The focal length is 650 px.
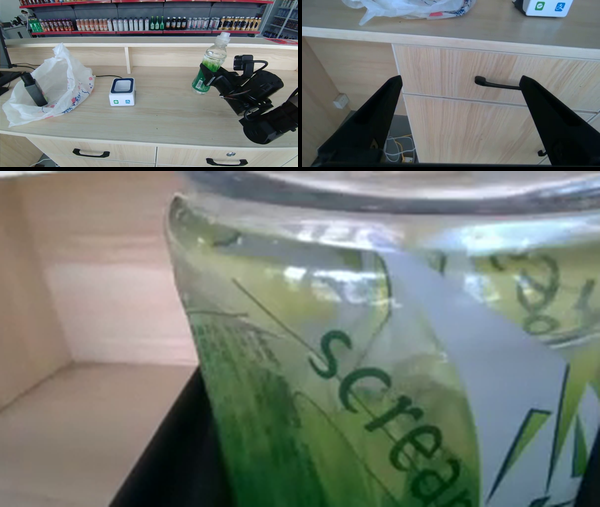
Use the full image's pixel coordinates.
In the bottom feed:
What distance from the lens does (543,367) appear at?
0.08 meters

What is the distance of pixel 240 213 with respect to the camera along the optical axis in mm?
83

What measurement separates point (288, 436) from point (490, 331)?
1.13 inches

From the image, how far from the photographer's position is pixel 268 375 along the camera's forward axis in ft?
0.27

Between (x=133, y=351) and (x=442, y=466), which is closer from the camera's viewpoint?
(x=442, y=466)

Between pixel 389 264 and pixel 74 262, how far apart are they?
0.43 metres

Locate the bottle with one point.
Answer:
(408, 407)

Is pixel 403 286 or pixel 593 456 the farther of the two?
pixel 593 456

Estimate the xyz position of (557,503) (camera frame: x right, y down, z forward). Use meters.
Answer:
(0.036, 0.023, 0.087)

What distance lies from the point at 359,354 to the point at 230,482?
3.4 centimetres

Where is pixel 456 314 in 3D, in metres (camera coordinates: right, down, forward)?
(0.018, -0.003, 0.071)

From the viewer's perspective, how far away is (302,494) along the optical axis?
0.277ft

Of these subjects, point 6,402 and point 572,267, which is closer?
point 572,267

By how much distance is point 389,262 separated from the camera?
0.07m

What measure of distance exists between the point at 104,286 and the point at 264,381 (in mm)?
407

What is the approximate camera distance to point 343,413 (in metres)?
0.08

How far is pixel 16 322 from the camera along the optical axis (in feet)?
1.55

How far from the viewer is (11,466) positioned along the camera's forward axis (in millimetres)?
404
